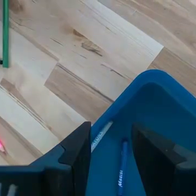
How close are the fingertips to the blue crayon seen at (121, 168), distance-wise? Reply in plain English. 0.144 m from the fingertips.
